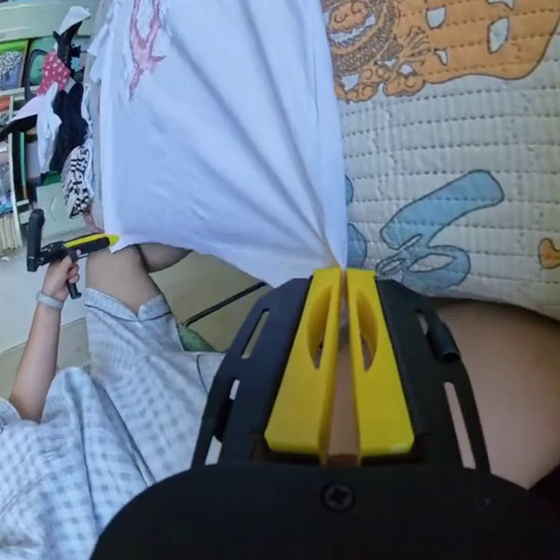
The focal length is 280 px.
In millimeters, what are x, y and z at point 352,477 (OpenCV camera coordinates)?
(12, 38, 46)

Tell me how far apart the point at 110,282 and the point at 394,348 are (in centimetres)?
64.5

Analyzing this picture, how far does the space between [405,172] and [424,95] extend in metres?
0.04

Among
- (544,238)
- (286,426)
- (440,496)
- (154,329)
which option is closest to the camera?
(440,496)

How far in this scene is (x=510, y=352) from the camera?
115mm

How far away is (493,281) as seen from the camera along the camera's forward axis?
120 millimetres

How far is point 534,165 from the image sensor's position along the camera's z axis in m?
0.09

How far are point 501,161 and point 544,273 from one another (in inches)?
2.38

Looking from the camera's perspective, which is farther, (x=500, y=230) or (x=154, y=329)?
(x=154, y=329)

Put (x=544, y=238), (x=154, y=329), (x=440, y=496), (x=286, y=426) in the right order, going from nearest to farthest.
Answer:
(x=440, y=496)
(x=286, y=426)
(x=544, y=238)
(x=154, y=329)

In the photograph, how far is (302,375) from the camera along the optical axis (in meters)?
0.07

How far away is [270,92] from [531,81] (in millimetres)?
169

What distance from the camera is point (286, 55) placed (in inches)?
6.54

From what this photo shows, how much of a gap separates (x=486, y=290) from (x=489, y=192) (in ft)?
0.17

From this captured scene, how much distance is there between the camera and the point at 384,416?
61 mm

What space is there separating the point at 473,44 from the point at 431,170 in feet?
0.24

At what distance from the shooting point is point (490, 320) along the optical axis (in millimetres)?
132

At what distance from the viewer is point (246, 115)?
20.8 cm

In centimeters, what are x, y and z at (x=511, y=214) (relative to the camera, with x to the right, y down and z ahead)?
(10.8, -3.2, 10.2)

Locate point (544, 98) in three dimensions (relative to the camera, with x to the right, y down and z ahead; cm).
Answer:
(11.2, -8.4, 7.3)

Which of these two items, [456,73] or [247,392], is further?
[456,73]

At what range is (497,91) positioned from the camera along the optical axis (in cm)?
8.8

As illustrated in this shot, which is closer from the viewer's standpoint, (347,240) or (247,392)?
(247,392)
